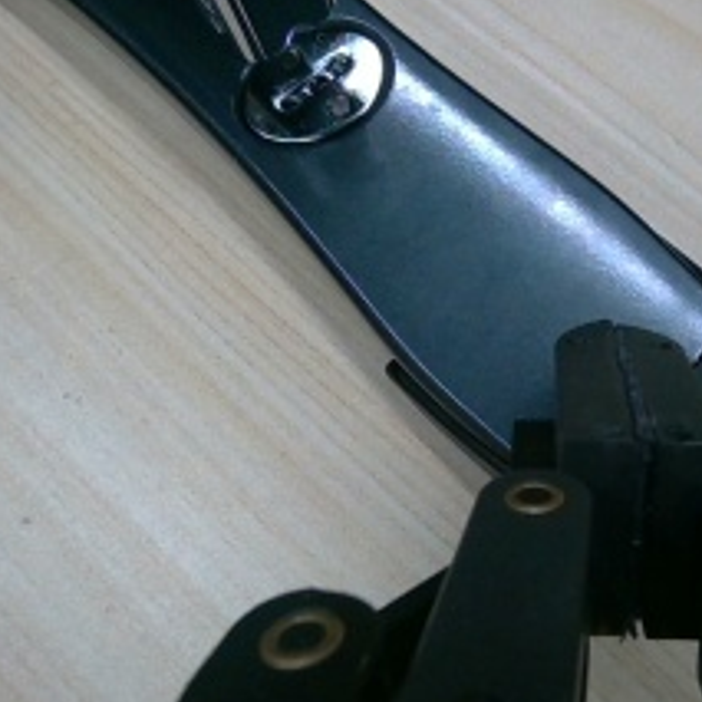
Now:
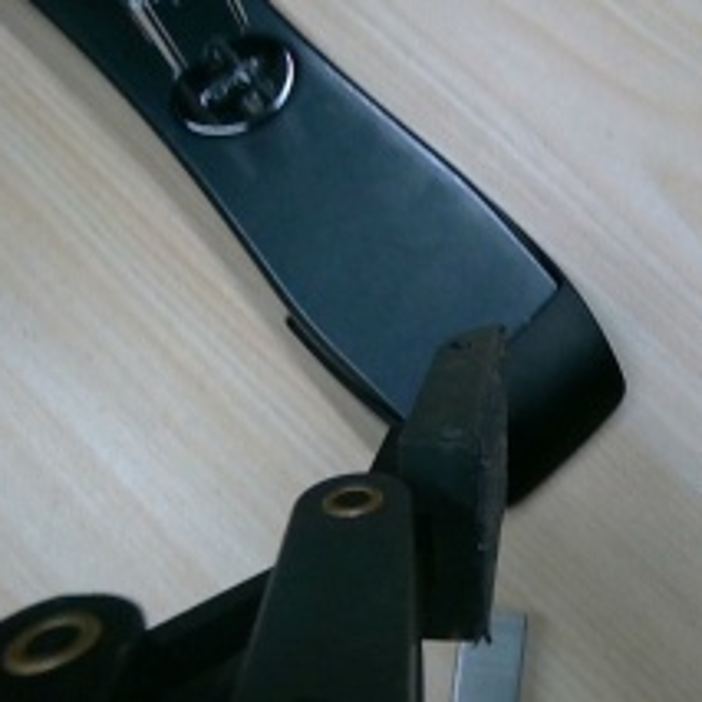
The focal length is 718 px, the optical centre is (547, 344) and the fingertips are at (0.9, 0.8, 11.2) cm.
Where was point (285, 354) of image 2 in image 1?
[385, 409]
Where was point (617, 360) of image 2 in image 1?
out of view
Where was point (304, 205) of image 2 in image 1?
[409, 226]
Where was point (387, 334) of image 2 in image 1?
[522, 380]
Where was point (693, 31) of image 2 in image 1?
out of view
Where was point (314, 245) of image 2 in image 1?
[424, 274]
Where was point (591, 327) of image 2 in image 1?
out of view
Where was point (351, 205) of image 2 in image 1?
[467, 226]
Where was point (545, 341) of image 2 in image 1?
out of view
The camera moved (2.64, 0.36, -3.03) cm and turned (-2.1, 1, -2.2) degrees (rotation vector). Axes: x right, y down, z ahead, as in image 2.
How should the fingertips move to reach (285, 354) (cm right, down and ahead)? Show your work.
In image 1: (385, 409)
Lens distortion: small
With the camera's turn undone = (385, 409) rotated by (2.1, -1, 2.2) degrees = (370, 376)
Parallax in x = 370 - 285 = 85 px
Pixels from centre = 370 - 547 = -177 px
Depth = (focal length × move right - pixels from centre × move ahead) / parallax = (718 × 2.64 - (-177) × (-3.03)) / 85 = (1895.52 - 536.31) / 85 = 1359.21 / 85 = 16.0 cm
Right of the camera = (x - centre x) × depth / focal length = (285 - 547) × 16.0 / 718 = -5.8 cm
Down from the camera = (y - centre y) × depth / focal length = (354 - 344) × 16.0 / 718 = 0.2 cm
From the fingertips = (right, down, depth) - fingertips = (-5.8, 0.2, 16.0) - (0.9, 0.8, 11.2) = (-6.7, -0.6, 4.8) cm
Between the fingers? no
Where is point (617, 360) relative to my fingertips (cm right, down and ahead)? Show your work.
In image 1: out of view, so can't triangulate
Estimated depth ≈ 15.3 cm
Right of the camera = (x - centre x) × depth / focal length = (617 - 547) × 15.3 / 718 = 1.5 cm
Down from the camera = (y - centre y) × depth / focal length = (360 - 344) × 15.3 / 718 = 0.3 cm
From the fingertips = (right, down, depth) - fingertips = (1.5, 0.3, 15.3) - (0.9, 0.8, 11.2) = (0.6, -0.5, 4.1) cm
Between the fingers? no
